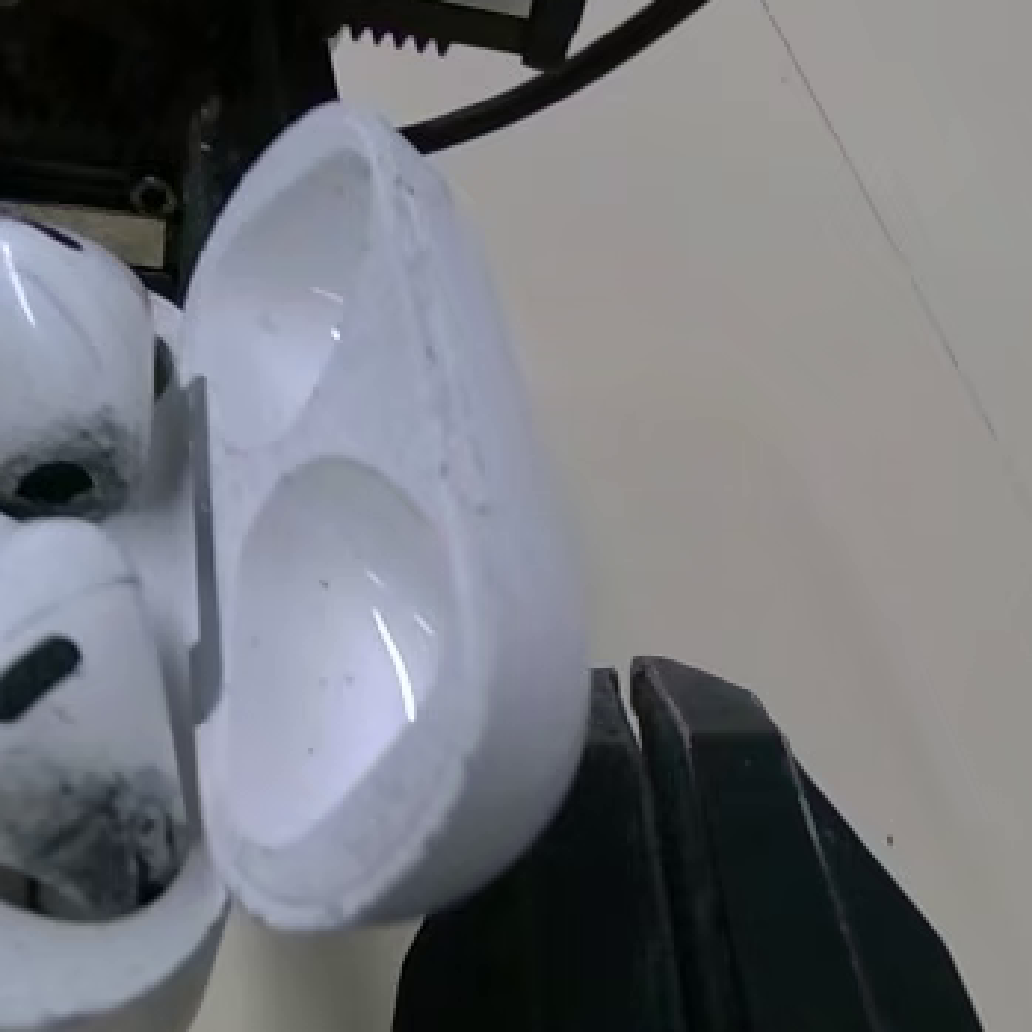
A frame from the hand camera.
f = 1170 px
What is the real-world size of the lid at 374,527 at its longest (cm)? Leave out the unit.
4

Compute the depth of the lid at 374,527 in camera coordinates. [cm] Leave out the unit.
6

